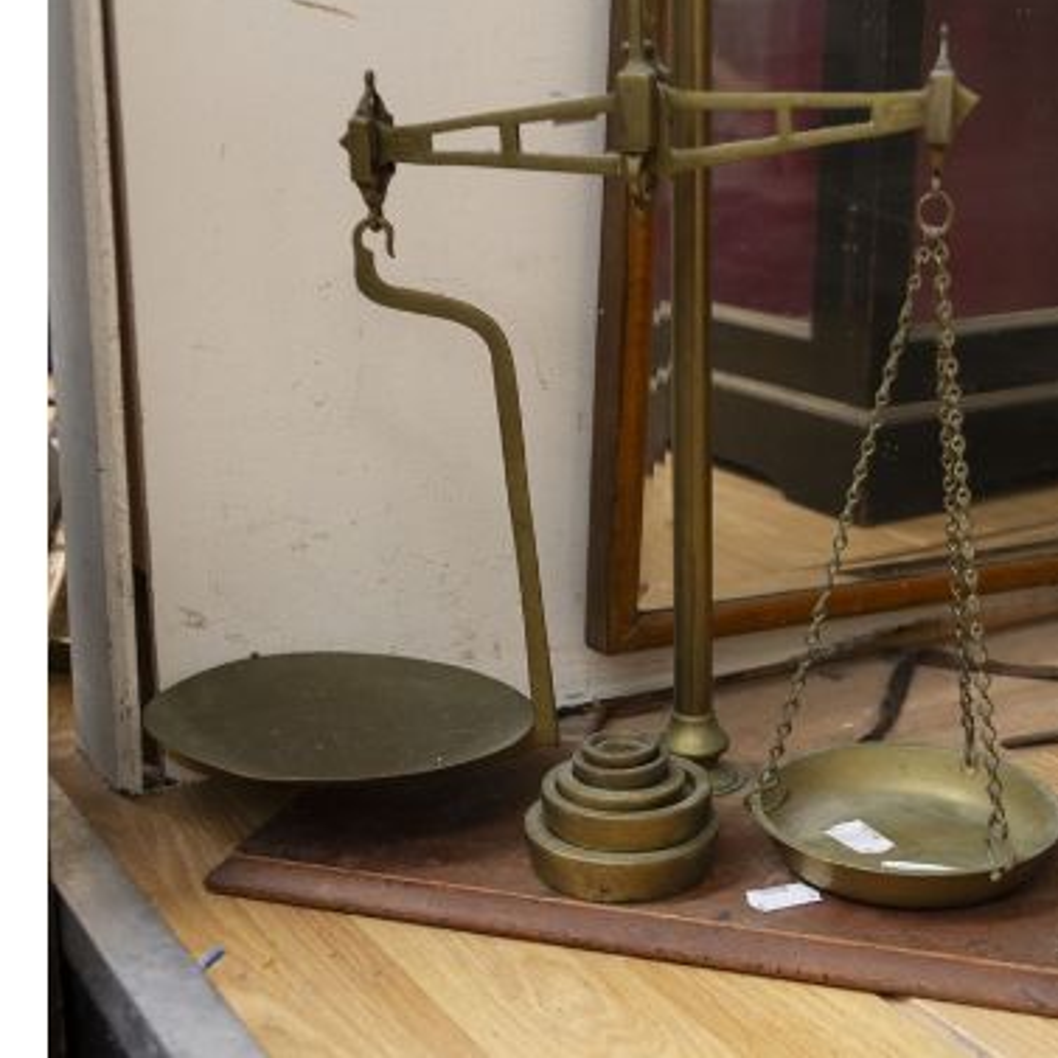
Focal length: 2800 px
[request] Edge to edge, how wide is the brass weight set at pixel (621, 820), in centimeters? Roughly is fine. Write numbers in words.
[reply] eleven centimetres
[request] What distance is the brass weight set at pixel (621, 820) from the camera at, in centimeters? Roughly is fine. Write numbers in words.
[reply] one hundred sixty-two centimetres
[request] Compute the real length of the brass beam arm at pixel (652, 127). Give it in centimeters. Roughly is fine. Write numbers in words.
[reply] thirty-six centimetres
